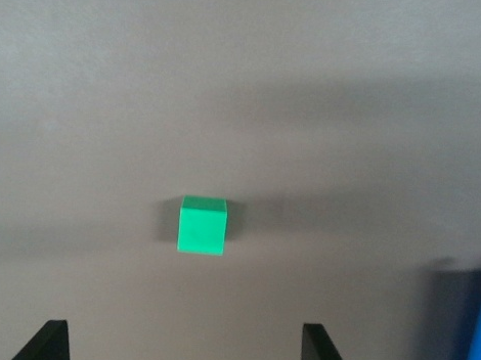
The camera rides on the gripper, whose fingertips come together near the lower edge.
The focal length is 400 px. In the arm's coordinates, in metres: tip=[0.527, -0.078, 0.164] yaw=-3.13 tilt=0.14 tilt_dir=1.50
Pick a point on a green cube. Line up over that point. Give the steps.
Green cube: at (202, 223)
Where the gripper would land: (199, 240)
Gap right in the image ~ 0.003 m
Gap up in the image ~ 0.014 m
Image right, in the arm's axes = (cos(yaw), sin(yaw)) = (cos(-3.13), sin(-3.13)) = (-1.000, -0.012)
Image up, in the arm's axes = (-sin(yaw), cos(yaw)) = (0.012, -1.000)
Move = gap right * image right + gap up * image up = 0.003 * (-1.000, -0.012) + 0.014 * (0.012, -1.000) = (-0.003, -0.014) m
New position = tip + move = (0.527, -0.078) + (-0.003, -0.014) = (0.524, -0.092) m
Length of the move = sqrt((-0.003)**2 + (-0.014)**2) = 0.014 m
Lined up already (within 0.02 m)? 0.014 < 0.02, so yes
